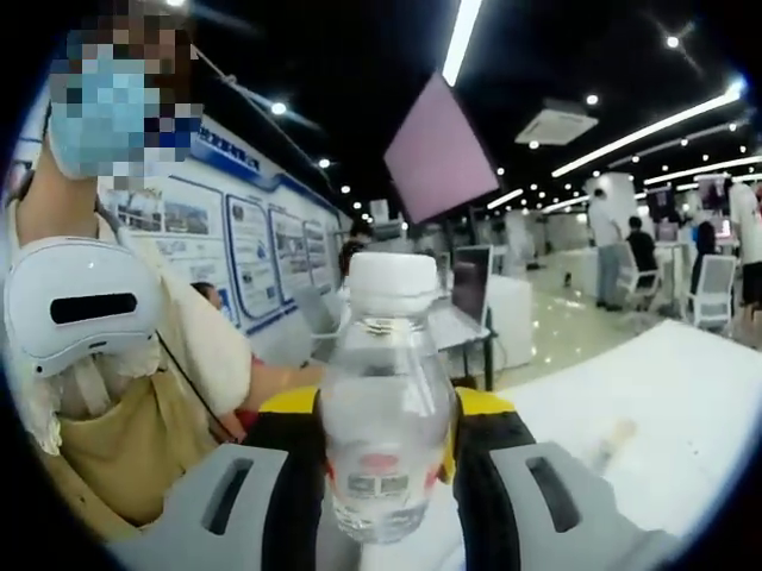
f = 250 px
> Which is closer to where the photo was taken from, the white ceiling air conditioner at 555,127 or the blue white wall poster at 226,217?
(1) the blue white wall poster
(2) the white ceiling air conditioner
(1)
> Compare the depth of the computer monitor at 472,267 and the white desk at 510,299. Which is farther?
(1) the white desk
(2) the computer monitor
(1)
